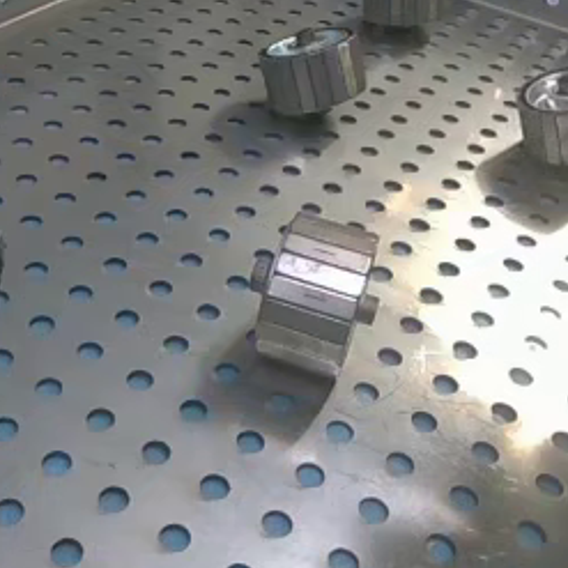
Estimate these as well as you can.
* **the metal roller at x=313, y=70 - width (m):** 0.035
